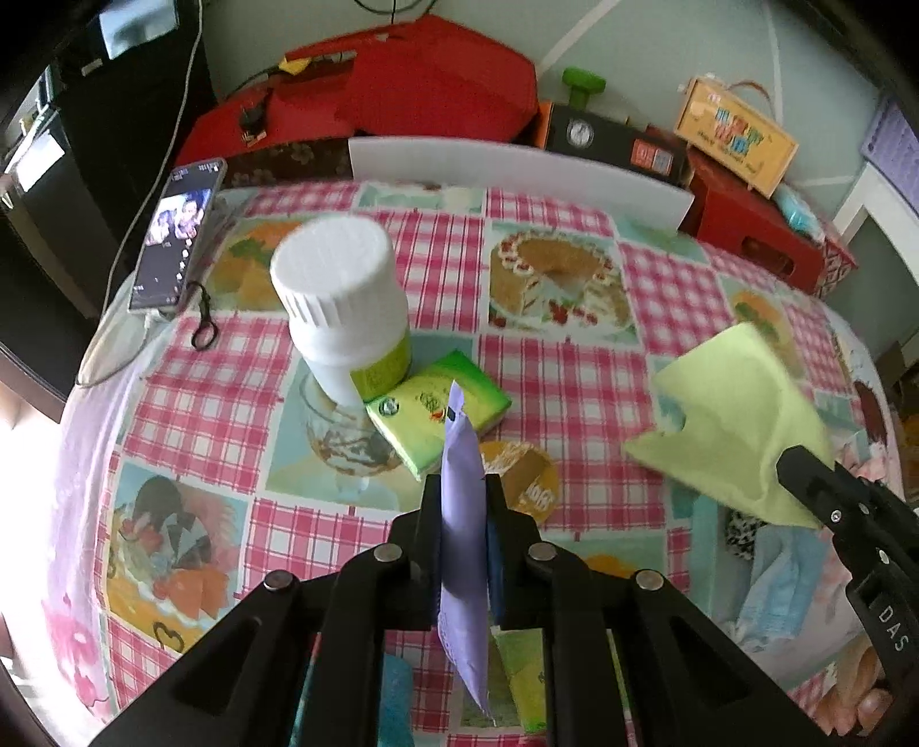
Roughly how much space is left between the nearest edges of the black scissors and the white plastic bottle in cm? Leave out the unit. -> 11
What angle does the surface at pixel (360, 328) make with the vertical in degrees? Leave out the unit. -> 3
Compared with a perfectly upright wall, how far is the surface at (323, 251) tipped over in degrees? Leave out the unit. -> 89
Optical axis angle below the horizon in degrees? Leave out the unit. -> 62
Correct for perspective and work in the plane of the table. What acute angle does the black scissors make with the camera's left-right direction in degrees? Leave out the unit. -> 54
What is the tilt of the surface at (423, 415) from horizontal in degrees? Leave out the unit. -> 4
